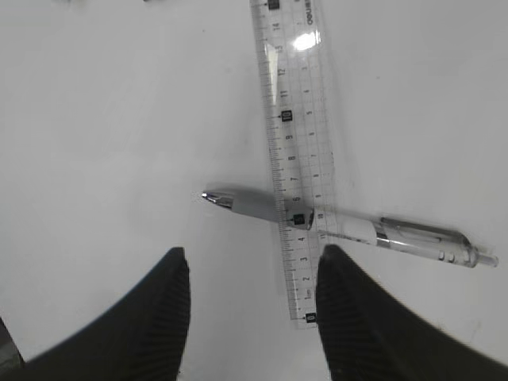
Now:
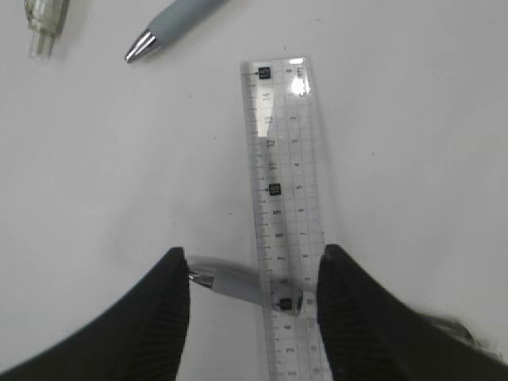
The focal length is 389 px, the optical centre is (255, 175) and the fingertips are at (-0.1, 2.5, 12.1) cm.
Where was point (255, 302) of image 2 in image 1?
[271, 219]
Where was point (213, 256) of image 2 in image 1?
[232, 181]
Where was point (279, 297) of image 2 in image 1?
[292, 213]
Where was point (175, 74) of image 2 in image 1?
[188, 9]
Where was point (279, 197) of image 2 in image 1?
[291, 123]
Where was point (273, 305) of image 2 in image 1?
[287, 220]
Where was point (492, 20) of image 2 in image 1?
out of view
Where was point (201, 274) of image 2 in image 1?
[221, 197]
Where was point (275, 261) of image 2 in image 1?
[289, 182]
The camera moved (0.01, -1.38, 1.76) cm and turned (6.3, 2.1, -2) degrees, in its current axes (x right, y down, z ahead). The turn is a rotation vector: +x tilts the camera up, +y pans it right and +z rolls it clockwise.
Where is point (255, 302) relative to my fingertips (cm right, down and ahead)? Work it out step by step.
Same point in image 1: (271, 219)
Lens distortion: small
Without the rotation = (271, 219) rotated by (-6.3, -2.1, 2) degrees = (255, 263)
Shift in y = 263 - 302 = -39 px
Pixels from centre = 263 - 175 = 88 px
Depth = (focal length * move down - pixels from centre * move ahead) / shift = (389 * (-1.38) - 88 * 1.76) / (-39) = (-536.82 - 154.88) / (-39) = -691.7 / (-39) = 17.7 cm
Right of the camera = (x - centre x) * depth / focal length = (255 - 255) * 17.7 / 389 = 0.0 cm
Down from the camera = (y - centre y) * depth / focal length = (302 - 175) * 17.7 / 389 = 5.8 cm
Offset = (right, down, depth) - fingertips = (0.0, 5.8, 17.7) - (-0.1, 2.5, 12.1) = (0.1, 3.3, 5.6) cm
Between the fingers? no
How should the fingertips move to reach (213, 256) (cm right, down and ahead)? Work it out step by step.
Same point in image 1: (232, 181)
Lens distortion: small
Without the rotation = (232, 181) rotated by (-6.3, -2.1, 2) degrees = (216, 223)
Shift in y = 223 - 256 = -33 px
Pixels from centre = 223 - 175 = 48 px
Depth = (focal length * move down - pixels from centre * move ahead) / shift = (389 * (-1.38) - 48 * 1.76) / (-33) = (-536.82 - 84.48) / (-33) = -621.3 / (-33) = 18.8 cm
Right of the camera = (x - centre x) * depth / focal length = (213 - 255) * 18.8 / 389 = -2.0 cm
Down from the camera = (y - centre y) * depth / focal length = (256 - 175) * 18.8 / 389 = 3.9 cm
Offset = (right, down, depth) - fingertips = (-2.0, 3.9, 18.8) - (-0.1, 2.5, 12.1) = (-1.9, 1.4, 6.7) cm
Between the fingers? no
